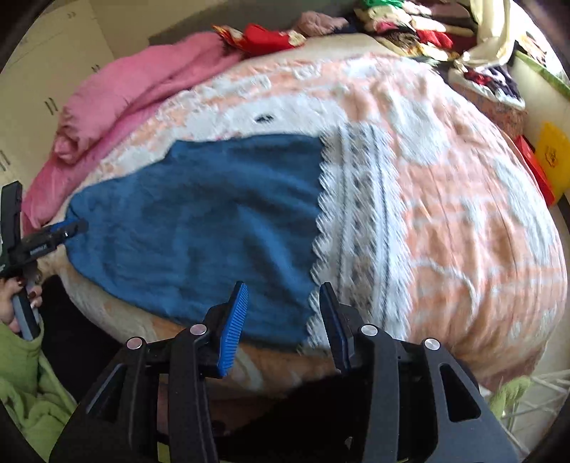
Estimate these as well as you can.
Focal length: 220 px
**Looking at this photo, is the point at (353, 106) or the point at (460, 182) farther from where the picture was taken?**
The point at (353, 106)

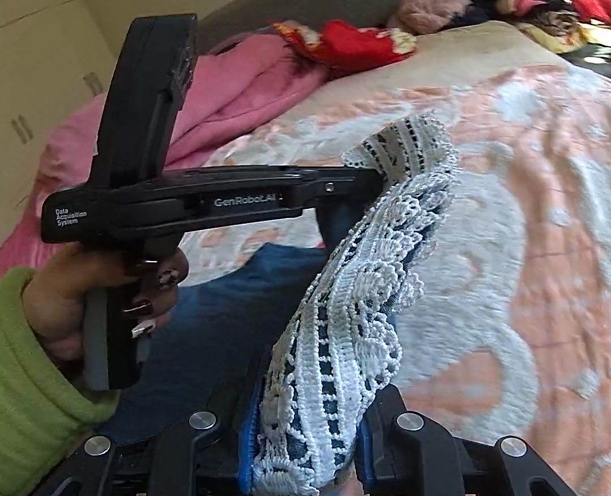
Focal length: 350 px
**Looking at this photo, is the point at (438, 371) or the point at (273, 137) farther from where the picture was taken?**
The point at (273, 137)

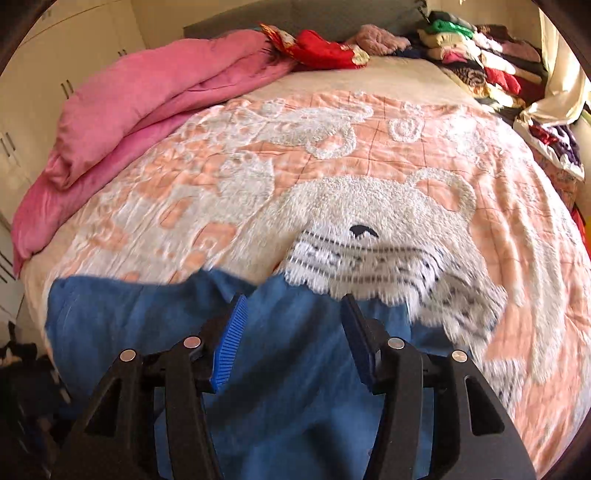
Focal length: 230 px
**Looking at this photo, is the point at (162, 185) or the point at (439, 178) farther from where the picture was taken?**
The point at (162, 185)

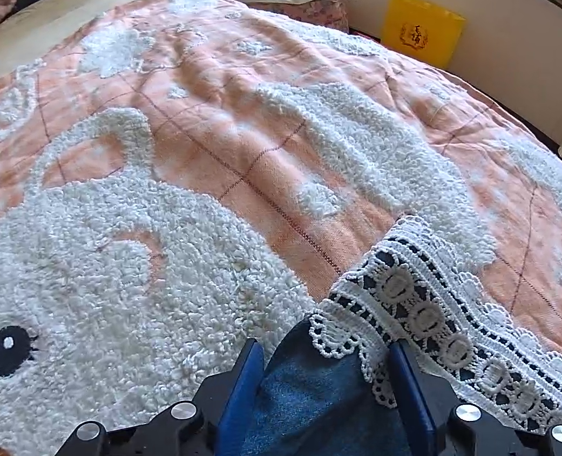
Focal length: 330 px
**Looking at this photo, is the point at (81, 293) or the point at (406, 9) farther from where the picture was taken?**
The point at (406, 9)

